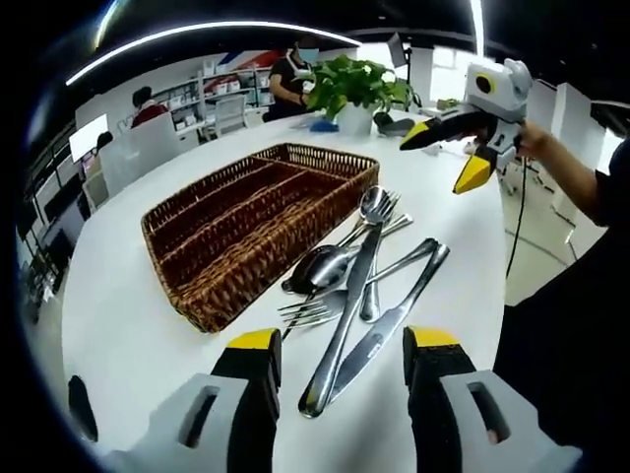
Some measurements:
camera depth of the potted plant seen at 355,84 = 51 centimetres
the brown wicker cutlery tray seen at 211,251 depth estimate = 22 centimetres
the point at 483,360 distance from lens = 13 centimetres
sensor-to-point at 451,90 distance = 296 centimetres
lens-to-point at 486,320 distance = 16 centimetres
range to the point at 364,92 = 53 centimetres
real distance the potted plant seen at 355,84 to the point at 276,152 = 36 centimetres
